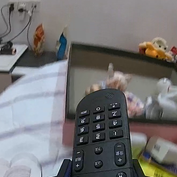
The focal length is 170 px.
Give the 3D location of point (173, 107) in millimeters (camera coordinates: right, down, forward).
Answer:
(140, 26, 245)

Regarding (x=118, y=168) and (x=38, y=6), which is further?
(x=38, y=6)

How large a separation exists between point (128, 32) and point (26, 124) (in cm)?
112.3

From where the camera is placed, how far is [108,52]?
1.277ft

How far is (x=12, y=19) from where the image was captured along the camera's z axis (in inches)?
41.61

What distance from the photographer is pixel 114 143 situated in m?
0.104

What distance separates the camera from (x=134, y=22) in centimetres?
112.4

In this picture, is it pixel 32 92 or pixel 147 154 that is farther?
pixel 32 92

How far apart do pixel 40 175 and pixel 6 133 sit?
3.16 inches

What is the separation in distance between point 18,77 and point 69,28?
0.503 meters

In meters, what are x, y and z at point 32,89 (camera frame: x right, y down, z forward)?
(-0.104, -0.001, 0.297)

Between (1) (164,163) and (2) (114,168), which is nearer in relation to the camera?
(2) (114,168)

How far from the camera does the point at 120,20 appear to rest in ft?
3.676

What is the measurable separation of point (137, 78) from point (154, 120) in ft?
0.690

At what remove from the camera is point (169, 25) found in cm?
111.8

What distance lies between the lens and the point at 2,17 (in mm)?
1036

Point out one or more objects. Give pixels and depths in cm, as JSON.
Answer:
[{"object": "white charger", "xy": [165, 152], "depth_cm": 18.2}, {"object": "pink box", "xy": [137, 129], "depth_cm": 20.7}]

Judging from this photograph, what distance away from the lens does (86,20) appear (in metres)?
1.121
